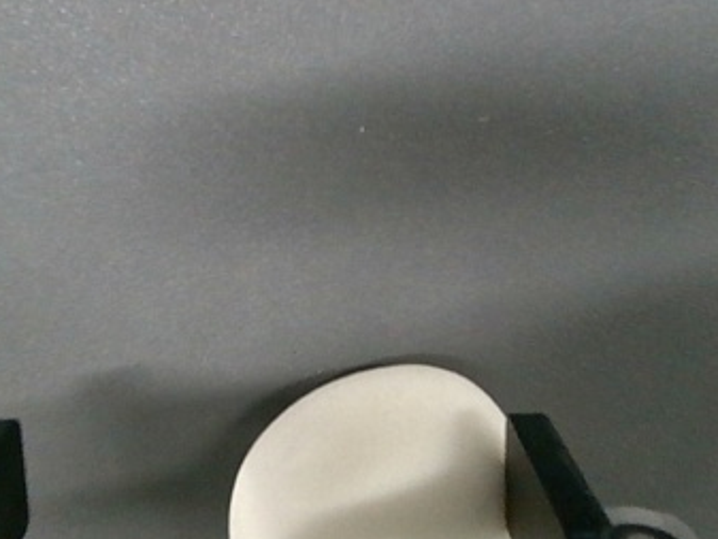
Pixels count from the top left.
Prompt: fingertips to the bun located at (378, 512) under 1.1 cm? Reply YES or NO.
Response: NO

